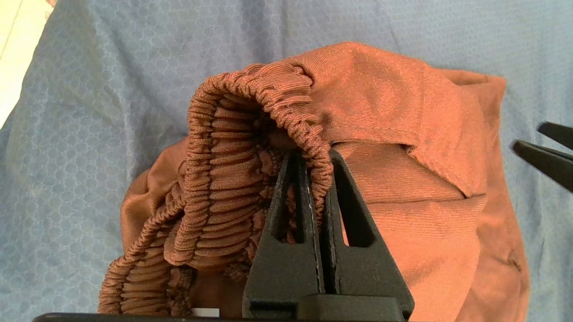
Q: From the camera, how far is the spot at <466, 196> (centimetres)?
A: Somewhere near 23.6cm.
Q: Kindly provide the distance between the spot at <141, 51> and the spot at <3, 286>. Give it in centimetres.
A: approx 17.0cm
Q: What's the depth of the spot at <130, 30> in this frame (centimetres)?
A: Approximately 19.2cm.
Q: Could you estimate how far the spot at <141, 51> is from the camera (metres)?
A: About 0.193m.
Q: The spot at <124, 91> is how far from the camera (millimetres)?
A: 186mm from the camera.
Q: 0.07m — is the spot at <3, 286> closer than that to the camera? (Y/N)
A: N.
